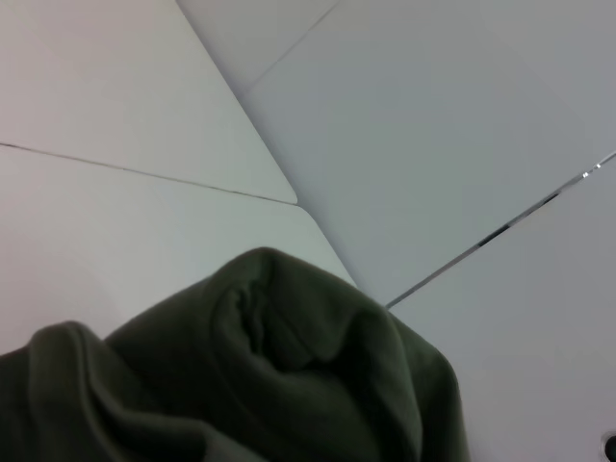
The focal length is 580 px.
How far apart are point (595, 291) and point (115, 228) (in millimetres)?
529

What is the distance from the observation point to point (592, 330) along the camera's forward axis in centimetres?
67.0

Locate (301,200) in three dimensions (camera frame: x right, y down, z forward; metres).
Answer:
(0.001, -0.048, 0.822)

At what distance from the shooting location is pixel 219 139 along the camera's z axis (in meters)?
0.712

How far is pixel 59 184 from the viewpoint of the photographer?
0.411 meters

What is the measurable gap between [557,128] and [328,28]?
1.074 ft

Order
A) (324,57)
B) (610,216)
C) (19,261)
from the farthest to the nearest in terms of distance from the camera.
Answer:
1. (324,57)
2. (610,216)
3. (19,261)

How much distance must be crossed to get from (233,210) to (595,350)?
43.6 cm

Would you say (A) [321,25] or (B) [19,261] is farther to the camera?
(A) [321,25]

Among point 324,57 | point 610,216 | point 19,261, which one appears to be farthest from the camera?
point 324,57

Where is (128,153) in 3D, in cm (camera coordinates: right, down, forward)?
(-15.1, -7.1, 51.6)

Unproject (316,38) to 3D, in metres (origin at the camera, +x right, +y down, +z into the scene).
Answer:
(0.021, -0.272, 0.814)

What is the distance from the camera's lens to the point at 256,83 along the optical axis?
85.6cm

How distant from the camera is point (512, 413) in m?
0.704

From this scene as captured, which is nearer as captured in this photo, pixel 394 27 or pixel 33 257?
pixel 33 257

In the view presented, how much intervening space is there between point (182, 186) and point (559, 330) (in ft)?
1.505

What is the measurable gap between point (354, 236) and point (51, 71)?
1.409 ft

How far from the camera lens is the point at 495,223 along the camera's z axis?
2.344 feet

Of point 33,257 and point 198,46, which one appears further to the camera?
point 198,46

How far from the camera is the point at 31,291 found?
0.330 m

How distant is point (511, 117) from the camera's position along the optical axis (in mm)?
706

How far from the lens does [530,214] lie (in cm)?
69.7

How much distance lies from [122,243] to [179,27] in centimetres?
52.8
